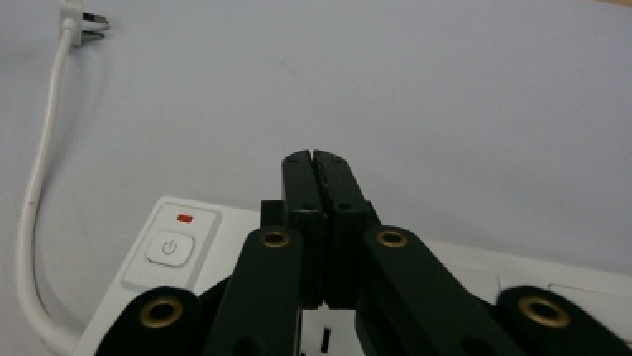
If the plug and the power button near (171,247) swapped places, would the plug end up farther right in the picture?
yes

Which direction should the power button near (171,247) be pushed, away from the camera or toward the camera, so it ends up the same distance from the lens as the plug?
away from the camera

If a lamp at the camera lit two equally pale objects, which would get less light, the plug or the power button near (171,247)?
the plug

If I exchange the positions of the plug and the power button near (171,247), which way does the power button near (171,247) travel in this photo, right or left?
left

